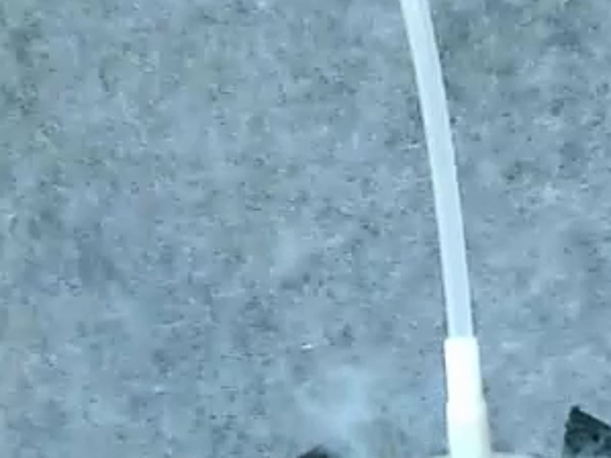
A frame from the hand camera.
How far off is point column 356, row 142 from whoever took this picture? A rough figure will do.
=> Roughly 17 centimeters.
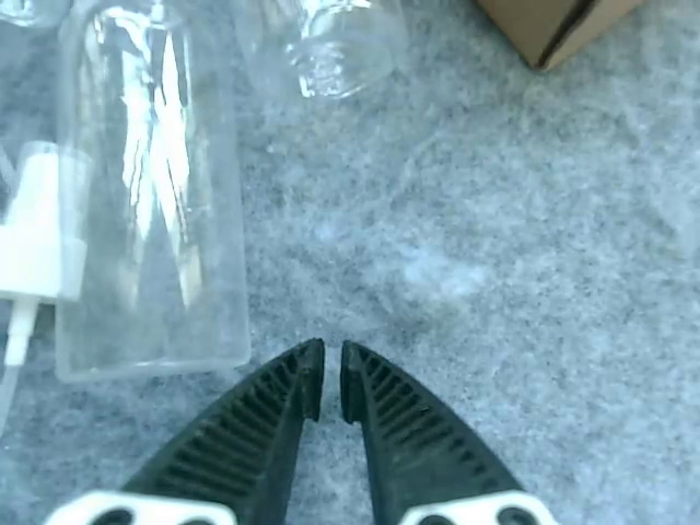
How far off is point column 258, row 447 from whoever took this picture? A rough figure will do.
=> Roughly 9 centimeters.
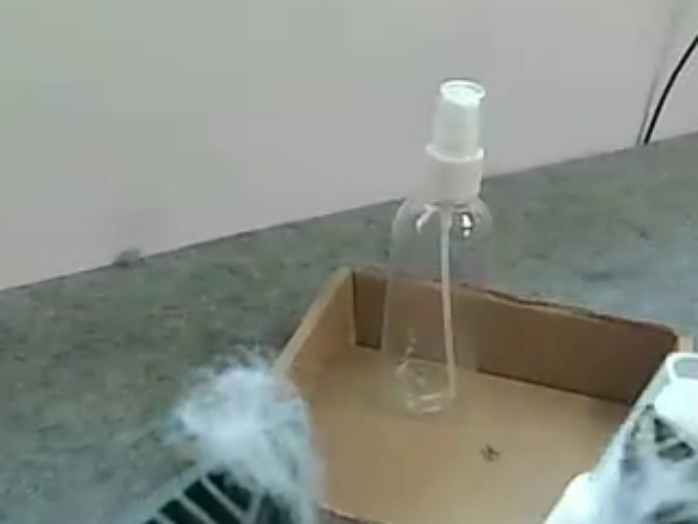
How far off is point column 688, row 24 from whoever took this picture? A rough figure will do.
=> Roughly 65 centimeters.
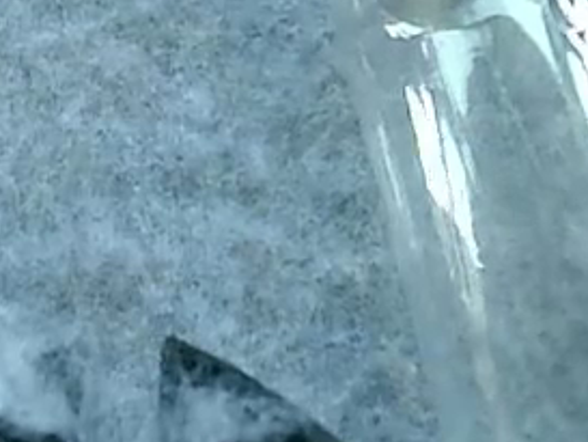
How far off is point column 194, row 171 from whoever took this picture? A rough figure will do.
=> Roughly 17 centimeters.
